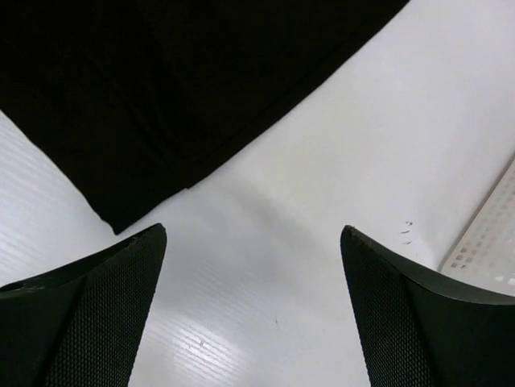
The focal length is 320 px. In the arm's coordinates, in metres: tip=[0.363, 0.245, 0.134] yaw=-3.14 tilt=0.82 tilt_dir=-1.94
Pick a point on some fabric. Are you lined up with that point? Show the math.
Fabric: at (138, 93)
Going straight down, the gripper lands at: (205, 198)
Offset right in the picture ≈ -0.048 m
Offset up in the picture ≈ 0.080 m
Picture right, in the arm's axes = (cos(yaw), sin(yaw)) = (cos(-3.14), sin(-3.14)) = (-1.000, -0.002)
Picture up, in the arm's axes = (-sin(yaw), cos(yaw)) = (0.002, -1.000)
Move = offset right × picture right + offset up × picture up = -0.048 × (-1.000, -0.002) + 0.080 × (0.002, -1.000) = (0.048, -0.080) m
New position = tip + move = (0.363, 0.245) + (0.048, -0.080) = (0.411, 0.165) m
Distance to move = √(0.048² + (-0.080)²) = 0.093 m
Lined up (within 0.02 m)? 0.093 ≥ 0.02, so no
